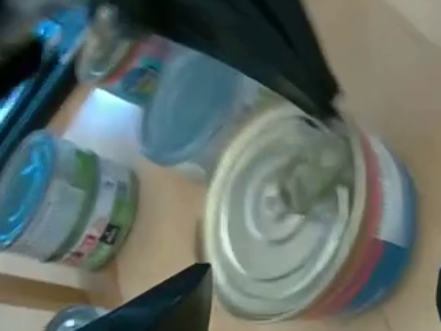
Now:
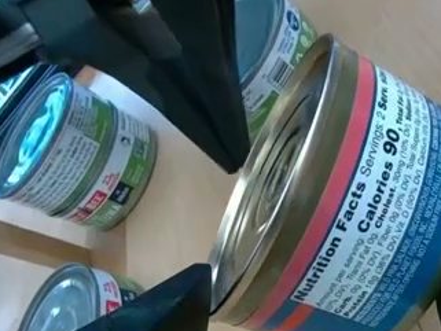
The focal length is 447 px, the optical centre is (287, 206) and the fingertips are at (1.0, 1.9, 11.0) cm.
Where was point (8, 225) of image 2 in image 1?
[2, 275]
